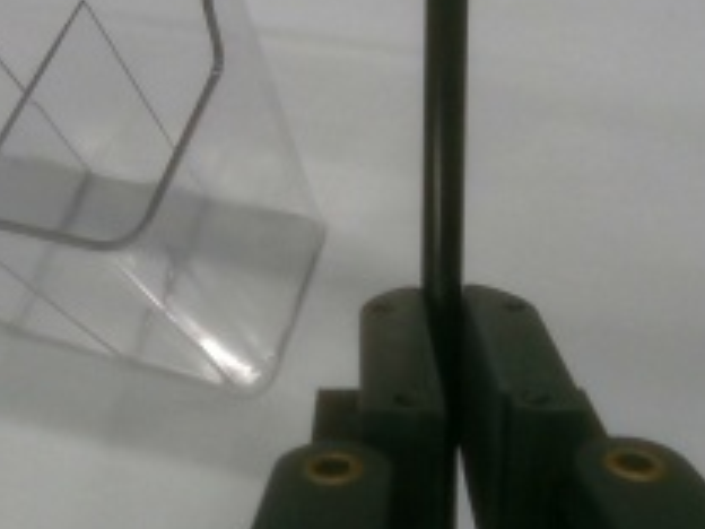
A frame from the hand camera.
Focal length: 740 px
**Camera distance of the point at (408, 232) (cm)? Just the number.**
21.9

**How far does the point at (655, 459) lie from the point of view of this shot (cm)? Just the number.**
6.8

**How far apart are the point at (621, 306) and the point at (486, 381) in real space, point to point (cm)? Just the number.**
13.2

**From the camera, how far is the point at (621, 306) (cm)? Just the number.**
20.0

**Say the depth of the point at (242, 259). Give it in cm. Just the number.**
16.7

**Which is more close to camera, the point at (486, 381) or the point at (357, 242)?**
point at (486, 381)

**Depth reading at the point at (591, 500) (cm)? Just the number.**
6.3

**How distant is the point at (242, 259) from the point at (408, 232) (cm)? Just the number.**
6.7

